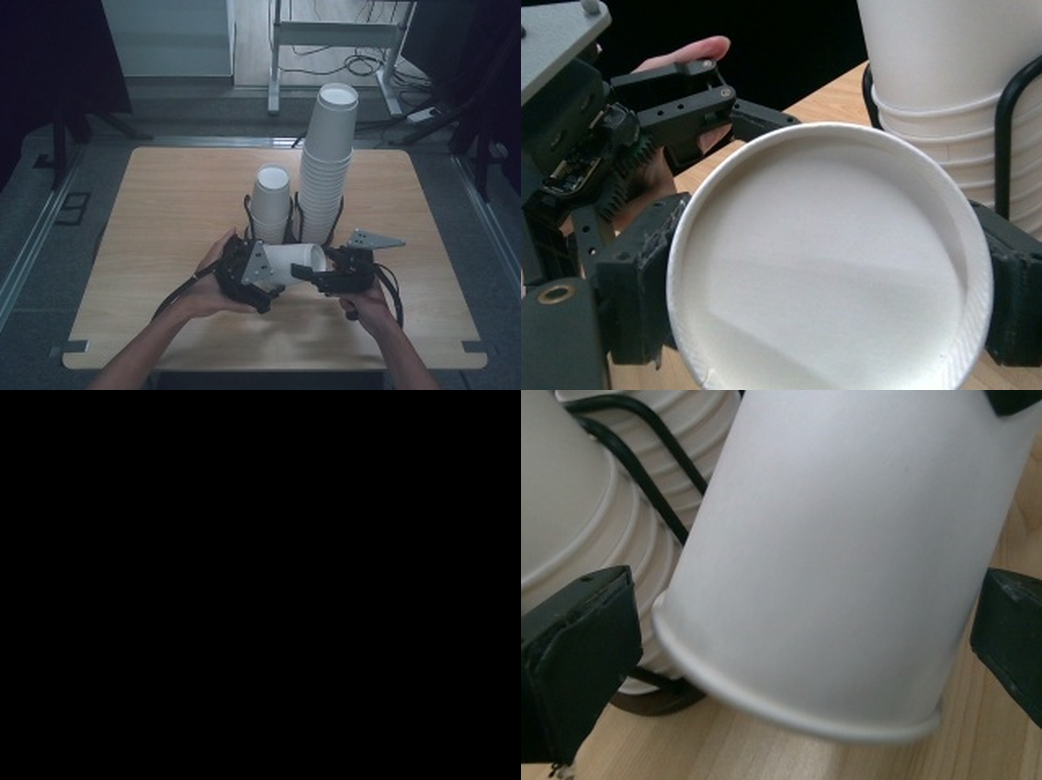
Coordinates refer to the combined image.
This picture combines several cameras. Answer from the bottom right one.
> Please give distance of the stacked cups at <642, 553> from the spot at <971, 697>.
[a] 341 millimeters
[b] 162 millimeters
[b] 162 millimeters
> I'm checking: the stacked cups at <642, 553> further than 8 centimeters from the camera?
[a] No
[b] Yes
[b] Yes
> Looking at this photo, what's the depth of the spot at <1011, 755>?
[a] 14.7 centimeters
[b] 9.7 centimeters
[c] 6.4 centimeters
[a] 14.7 centimeters
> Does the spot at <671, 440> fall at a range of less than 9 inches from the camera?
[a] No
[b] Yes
[b] Yes
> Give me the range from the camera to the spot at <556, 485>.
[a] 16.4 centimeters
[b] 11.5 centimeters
[b] 11.5 centimeters
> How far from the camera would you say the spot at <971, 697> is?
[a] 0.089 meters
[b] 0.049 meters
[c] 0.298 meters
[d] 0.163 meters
[d] 0.163 meters
